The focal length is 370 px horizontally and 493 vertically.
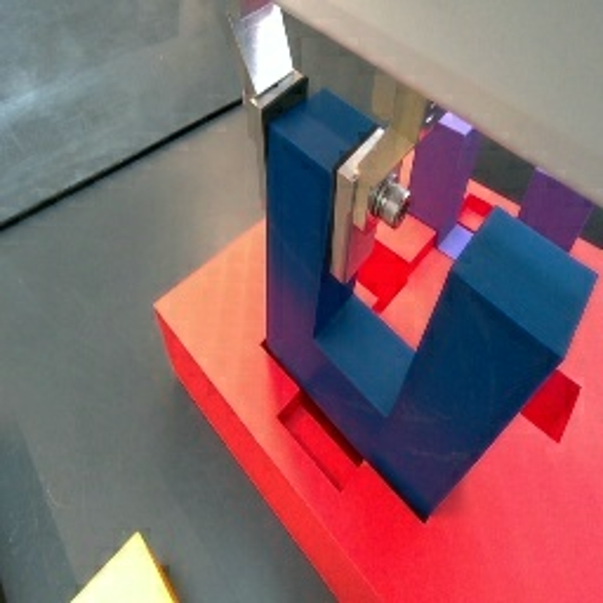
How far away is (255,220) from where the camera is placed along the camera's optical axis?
352mm

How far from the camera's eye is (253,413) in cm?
18.1

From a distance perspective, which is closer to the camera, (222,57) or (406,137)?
(406,137)

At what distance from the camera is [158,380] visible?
0.256 meters

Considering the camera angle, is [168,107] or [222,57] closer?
[168,107]

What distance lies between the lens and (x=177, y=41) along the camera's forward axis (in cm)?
44.4

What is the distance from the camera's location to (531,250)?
105 millimetres

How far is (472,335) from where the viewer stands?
102 millimetres

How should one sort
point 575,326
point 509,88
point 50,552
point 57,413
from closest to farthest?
point 509,88
point 575,326
point 50,552
point 57,413

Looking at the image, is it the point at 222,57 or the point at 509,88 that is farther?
the point at 222,57

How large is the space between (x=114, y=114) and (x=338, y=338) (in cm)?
35.9

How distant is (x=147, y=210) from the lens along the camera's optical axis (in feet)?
1.184

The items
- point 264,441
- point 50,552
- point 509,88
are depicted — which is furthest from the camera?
point 50,552

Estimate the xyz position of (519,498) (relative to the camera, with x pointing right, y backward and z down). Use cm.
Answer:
(9.7, -15.8, 6.4)

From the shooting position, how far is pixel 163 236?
1.113 feet

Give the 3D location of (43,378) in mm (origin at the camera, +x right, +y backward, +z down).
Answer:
(-178, -258, 41)

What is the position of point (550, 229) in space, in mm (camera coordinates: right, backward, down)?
(142, -202, -30)

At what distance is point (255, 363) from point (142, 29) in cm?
38.2

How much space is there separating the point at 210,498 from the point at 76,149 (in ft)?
1.040

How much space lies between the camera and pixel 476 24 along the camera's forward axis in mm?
63

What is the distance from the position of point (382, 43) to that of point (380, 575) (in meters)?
0.139

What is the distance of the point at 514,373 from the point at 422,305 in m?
0.138

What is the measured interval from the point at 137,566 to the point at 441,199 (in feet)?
0.760
